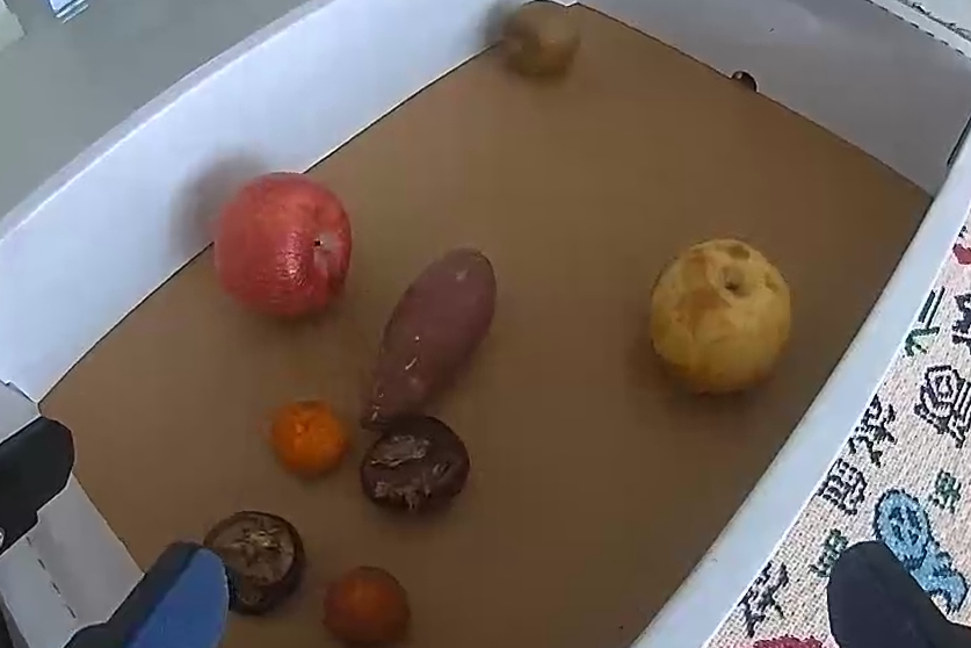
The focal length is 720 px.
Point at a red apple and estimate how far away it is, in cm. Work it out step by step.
Position in the image: (282, 237)
Endpoints: (282, 173), (282, 316)
Span in pixels = 316 - 173 = 143 px
Physical span: about 6.4 cm
Depth = focal length * physical span / span in pixels = 720 * 6.4 / 143 = 32.2 cm
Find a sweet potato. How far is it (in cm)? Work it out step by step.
Position in the image: (437, 325)
Endpoints: (369, 427), (483, 256)
Span in pixels = sqrt((483 - 369)^2 + (427 - 256)^2) = 206 px
Physical span: about 8.9 cm
Depth = focal length * physical span / span in pixels = 720 * 8.9 / 206 = 31.1 cm
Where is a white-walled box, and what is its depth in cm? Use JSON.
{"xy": [875, 74], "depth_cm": 36.3}
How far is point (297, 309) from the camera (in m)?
0.314
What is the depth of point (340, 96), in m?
0.375
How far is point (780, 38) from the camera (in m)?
0.394
